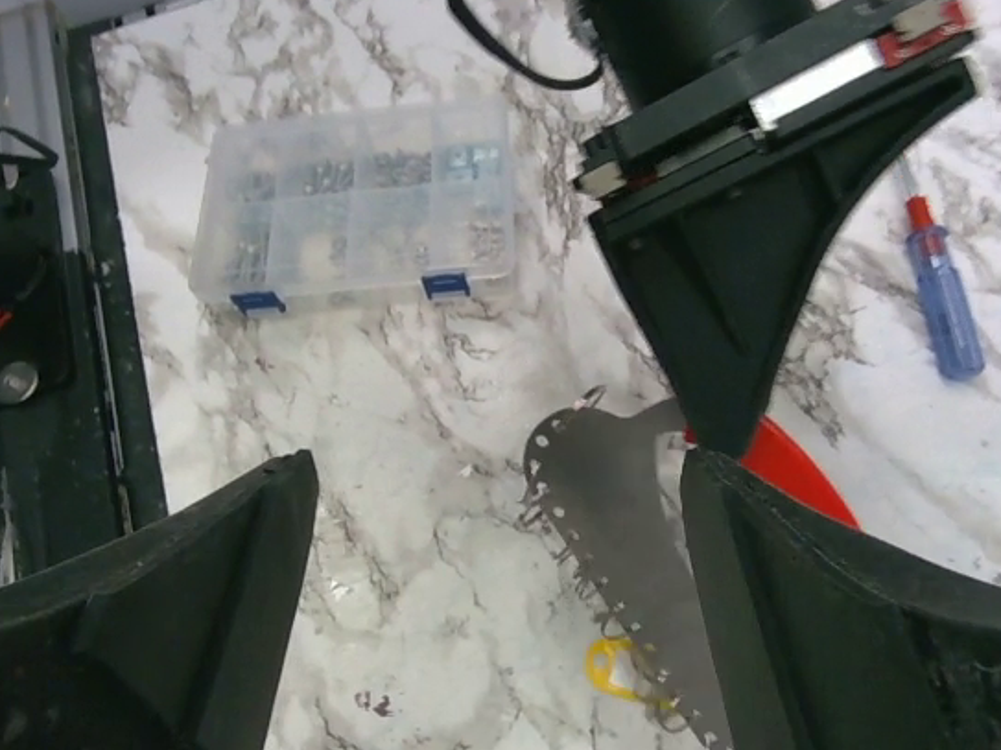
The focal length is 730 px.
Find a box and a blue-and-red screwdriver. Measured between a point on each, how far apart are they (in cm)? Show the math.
Box: pixel (354, 207), depth ≈ 44.7 cm
Blue-and-red screwdriver: pixel (941, 306), depth ≈ 42.2 cm
Gap across the image ≈ 35.6 cm
Depth gap = 44.7 − 42.2 = 2.5 cm
Total distance = √(gap across the image² + depth gap²) = √(35.6² + 2.5²) = 35.7 cm
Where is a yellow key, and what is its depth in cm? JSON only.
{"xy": [612, 666], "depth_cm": 37.2}
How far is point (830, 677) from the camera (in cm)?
7.9
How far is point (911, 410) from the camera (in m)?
0.41
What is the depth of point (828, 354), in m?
0.43
